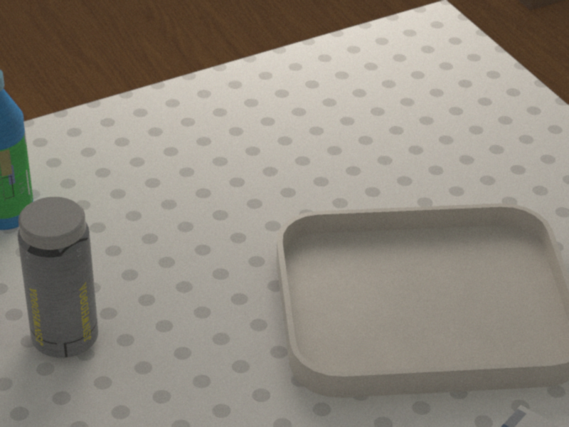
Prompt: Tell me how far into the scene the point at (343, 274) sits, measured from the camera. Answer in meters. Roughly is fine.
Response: ~1.4 m.

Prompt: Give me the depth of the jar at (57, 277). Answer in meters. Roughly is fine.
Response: ~1.2 m.

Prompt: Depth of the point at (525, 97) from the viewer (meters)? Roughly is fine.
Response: ~1.6 m.

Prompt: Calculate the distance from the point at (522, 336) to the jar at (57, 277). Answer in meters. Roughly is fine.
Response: ~0.4 m.

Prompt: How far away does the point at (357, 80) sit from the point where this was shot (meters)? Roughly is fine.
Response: ~1.7 m.

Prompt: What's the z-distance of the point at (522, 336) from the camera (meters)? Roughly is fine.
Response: ~1.3 m.

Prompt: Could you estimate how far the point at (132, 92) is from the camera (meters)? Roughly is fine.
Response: ~1.6 m.

